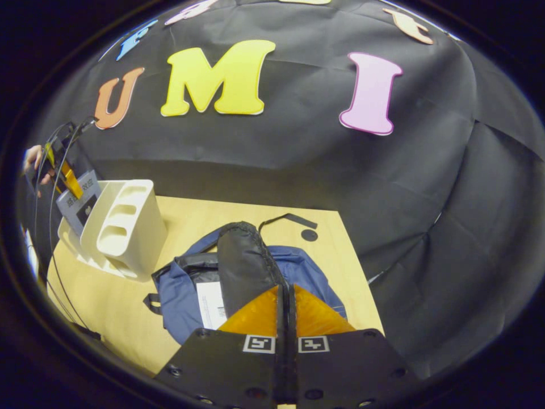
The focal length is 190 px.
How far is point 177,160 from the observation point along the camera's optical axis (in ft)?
1.94

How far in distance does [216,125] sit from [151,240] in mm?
419

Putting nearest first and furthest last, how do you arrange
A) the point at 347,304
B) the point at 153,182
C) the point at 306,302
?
the point at 306,302 < the point at 347,304 < the point at 153,182

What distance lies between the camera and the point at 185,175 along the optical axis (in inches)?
24.79

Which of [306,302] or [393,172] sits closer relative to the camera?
[306,302]

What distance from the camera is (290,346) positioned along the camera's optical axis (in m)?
0.06

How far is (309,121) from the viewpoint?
18.74 inches

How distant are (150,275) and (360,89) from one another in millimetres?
804

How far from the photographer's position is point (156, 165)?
606mm

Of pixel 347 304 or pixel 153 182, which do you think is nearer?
pixel 347 304

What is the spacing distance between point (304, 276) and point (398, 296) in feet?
1.99

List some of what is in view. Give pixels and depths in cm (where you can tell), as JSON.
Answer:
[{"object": "shelf", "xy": [122, 226]}, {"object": "table", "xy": [111, 318]}, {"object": "blue schoolbag", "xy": [310, 272], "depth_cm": 41.0}, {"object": "small dark disc", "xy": [310, 234], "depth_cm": 58.8}]

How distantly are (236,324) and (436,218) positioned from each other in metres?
0.79

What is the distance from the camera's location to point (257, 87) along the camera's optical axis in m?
0.43

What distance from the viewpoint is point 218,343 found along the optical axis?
5.7cm

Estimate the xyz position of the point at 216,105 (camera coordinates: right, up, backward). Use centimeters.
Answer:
(-17.1, 34.3, -47.6)

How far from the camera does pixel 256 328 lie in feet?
0.25

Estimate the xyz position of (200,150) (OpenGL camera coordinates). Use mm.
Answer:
(-239, 205, -566)
